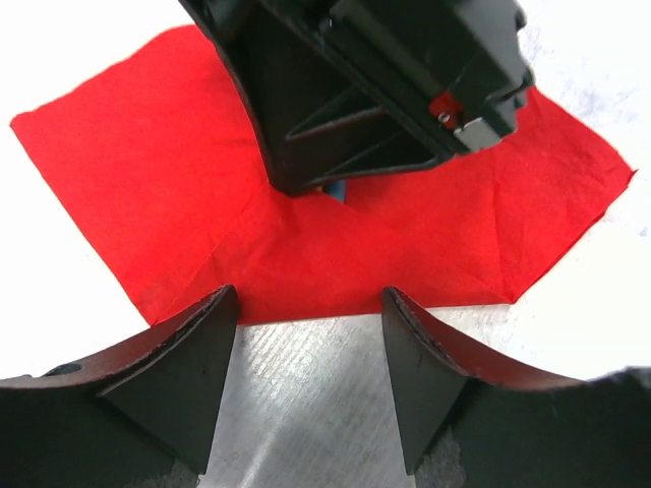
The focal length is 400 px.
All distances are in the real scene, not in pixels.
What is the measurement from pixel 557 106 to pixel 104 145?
0.21m

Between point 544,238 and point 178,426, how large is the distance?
158 millimetres

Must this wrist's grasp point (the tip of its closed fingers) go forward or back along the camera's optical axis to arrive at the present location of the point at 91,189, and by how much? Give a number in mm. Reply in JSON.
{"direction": "forward", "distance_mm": 23}

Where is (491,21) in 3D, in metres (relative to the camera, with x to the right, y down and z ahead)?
(0.031, -0.042, 0.074)

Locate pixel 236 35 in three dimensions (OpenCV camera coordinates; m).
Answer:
(-0.018, -0.045, 0.083)

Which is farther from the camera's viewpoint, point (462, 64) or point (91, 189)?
point (91, 189)

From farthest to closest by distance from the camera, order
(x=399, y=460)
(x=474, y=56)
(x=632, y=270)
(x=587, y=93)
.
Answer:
(x=587, y=93) → (x=632, y=270) → (x=399, y=460) → (x=474, y=56)

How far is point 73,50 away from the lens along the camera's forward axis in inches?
7.78

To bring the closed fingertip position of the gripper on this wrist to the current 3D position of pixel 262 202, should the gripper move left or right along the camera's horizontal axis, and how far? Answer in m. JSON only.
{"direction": "left", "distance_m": 0.020}

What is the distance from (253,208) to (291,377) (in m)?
0.07

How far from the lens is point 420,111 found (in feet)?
0.27

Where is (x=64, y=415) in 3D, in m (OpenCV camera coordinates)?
(-0.034, 0.022, 0.052)

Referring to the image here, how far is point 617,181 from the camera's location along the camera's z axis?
18.1 cm

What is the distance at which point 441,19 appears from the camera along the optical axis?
0.06m

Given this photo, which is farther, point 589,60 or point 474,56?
point 589,60

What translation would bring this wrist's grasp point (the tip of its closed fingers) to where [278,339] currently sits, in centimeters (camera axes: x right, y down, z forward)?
(-1.3, 1.8, 0.7)

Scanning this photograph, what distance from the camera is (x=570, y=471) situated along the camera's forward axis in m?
0.04

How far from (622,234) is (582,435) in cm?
17.3

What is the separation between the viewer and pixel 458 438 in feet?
0.22

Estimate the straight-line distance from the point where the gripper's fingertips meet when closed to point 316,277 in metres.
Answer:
0.009

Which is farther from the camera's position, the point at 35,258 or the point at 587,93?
the point at 587,93

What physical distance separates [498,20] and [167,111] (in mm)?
153

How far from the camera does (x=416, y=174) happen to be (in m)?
0.17

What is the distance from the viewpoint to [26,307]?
0.515 feet

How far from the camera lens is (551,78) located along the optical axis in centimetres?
20.1

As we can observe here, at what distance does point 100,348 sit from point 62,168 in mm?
83

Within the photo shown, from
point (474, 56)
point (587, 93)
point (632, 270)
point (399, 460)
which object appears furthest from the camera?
point (587, 93)
